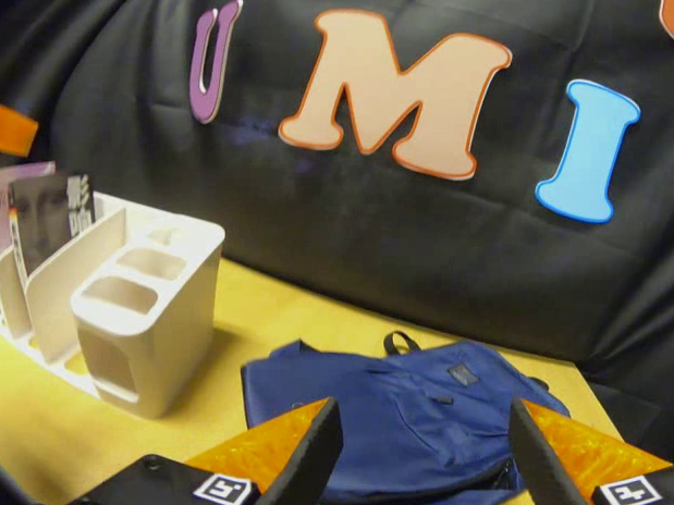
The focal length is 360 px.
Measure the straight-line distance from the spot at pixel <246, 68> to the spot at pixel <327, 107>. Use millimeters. 233 millimeters.
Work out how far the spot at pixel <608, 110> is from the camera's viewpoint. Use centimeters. 48.9 centimeters.
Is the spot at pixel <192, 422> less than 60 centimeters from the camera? Yep.
